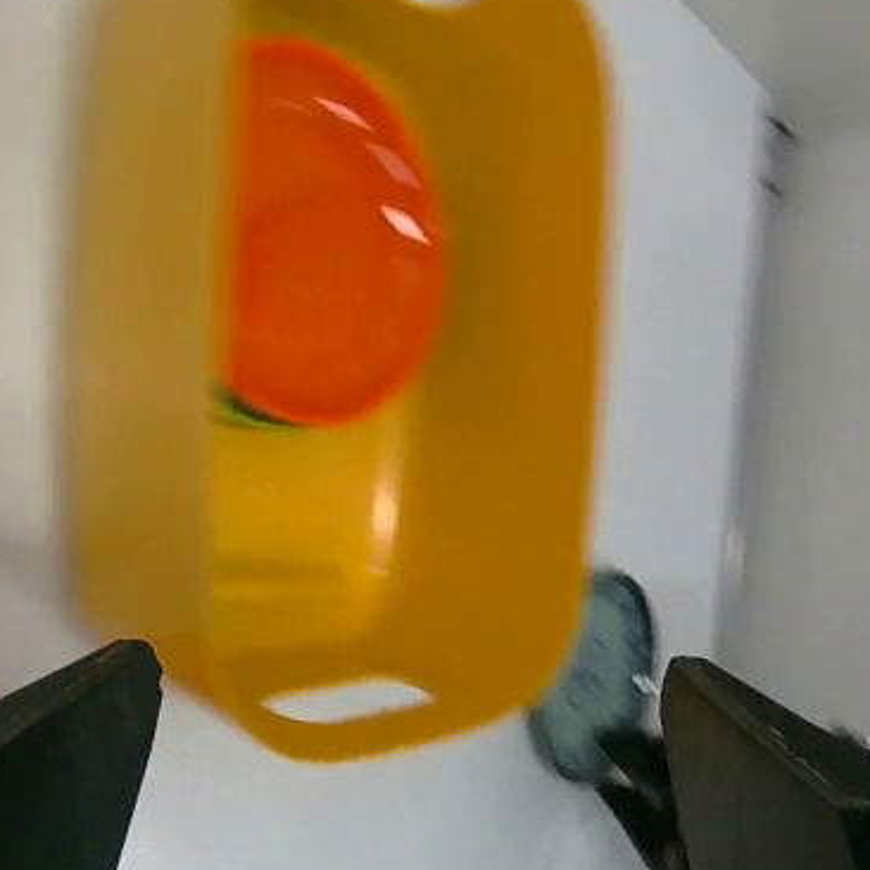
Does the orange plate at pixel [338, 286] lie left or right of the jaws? Left
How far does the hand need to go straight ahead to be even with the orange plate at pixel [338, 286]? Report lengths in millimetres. 257 mm
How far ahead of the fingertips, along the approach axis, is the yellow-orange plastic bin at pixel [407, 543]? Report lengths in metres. 0.239 m
